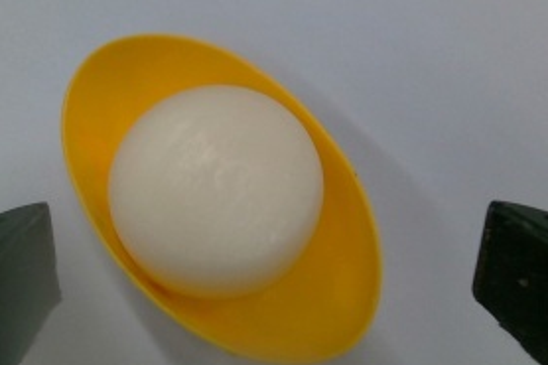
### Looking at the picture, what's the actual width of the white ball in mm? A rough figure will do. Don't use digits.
sixty-four millimetres

